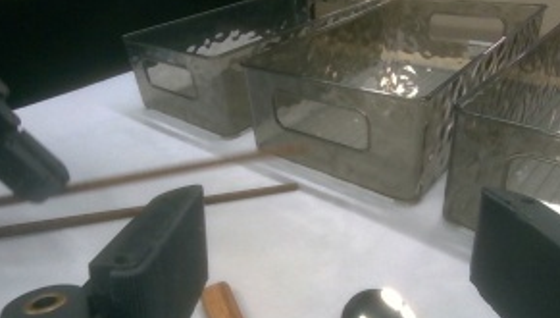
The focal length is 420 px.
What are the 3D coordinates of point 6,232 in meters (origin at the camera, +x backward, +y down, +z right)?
(-0.300, 0.052, -0.192)

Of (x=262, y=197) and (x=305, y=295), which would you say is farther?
(x=262, y=197)

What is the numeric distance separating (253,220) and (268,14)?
14.88 inches

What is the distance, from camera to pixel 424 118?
0.800 ft

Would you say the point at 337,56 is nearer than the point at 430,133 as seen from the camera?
No

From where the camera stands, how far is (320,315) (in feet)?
0.688

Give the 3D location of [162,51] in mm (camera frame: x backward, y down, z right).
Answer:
(-394, -98, -107)

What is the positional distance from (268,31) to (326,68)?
199mm

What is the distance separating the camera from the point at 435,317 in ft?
0.657

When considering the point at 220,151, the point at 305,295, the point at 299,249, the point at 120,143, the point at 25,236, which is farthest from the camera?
the point at 120,143

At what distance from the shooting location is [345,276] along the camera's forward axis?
0.757ft

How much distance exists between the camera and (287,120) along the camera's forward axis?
13.71 inches

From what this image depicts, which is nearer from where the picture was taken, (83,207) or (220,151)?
(83,207)

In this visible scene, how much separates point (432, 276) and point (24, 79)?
0.581 meters

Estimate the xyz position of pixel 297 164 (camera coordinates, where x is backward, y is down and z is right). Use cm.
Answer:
(-33.8, 0.5, 1.4)

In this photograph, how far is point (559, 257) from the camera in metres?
0.068

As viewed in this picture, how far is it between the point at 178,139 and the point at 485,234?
0.343 meters

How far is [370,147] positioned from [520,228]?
197 mm

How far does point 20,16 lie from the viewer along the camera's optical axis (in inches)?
22.32

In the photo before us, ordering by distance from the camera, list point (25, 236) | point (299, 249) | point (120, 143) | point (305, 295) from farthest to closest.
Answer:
point (120, 143) → point (25, 236) → point (299, 249) → point (305, 295)

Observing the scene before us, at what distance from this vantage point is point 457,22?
1.558 feet

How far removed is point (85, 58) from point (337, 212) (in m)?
0.508

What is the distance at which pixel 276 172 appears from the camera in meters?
0.333
